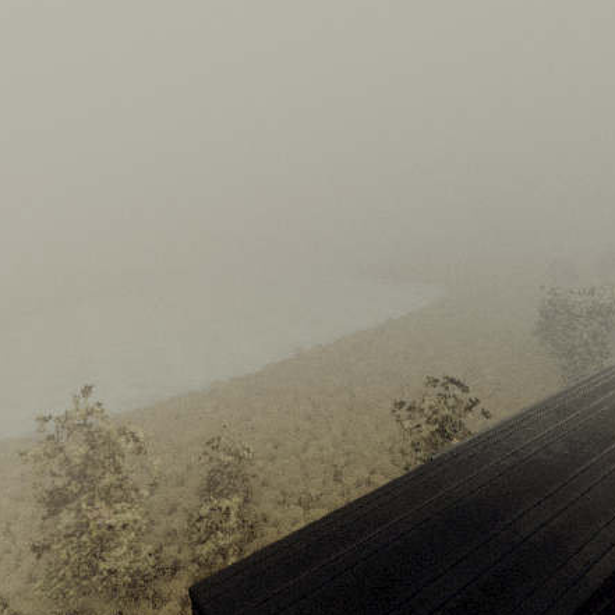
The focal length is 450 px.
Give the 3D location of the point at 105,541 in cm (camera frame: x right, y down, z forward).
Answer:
(-555, 643, 1182)

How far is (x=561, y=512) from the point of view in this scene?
759cm

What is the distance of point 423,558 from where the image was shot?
6.61 metres

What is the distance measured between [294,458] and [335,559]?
39.6 feet

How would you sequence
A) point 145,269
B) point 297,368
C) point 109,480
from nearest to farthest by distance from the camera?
point 109,480 < point 297,368 < point 145,269

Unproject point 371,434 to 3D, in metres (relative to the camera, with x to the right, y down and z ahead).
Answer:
(2.83, 5.69, 19.90)

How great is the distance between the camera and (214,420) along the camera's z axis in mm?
21930

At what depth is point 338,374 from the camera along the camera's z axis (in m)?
27.4

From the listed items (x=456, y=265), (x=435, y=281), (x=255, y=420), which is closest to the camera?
(x=255, y=420)

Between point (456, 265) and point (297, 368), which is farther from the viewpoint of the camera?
point (456, 265)

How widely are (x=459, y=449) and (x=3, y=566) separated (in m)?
14.2

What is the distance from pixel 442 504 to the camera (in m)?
7.81

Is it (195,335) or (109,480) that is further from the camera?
(195,335)

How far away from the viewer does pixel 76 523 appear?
12031 millimetres

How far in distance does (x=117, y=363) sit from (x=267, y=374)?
41.4 ft

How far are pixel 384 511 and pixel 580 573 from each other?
2910mm

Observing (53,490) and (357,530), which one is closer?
(357,530)

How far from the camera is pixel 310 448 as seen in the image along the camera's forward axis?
62.0 feet
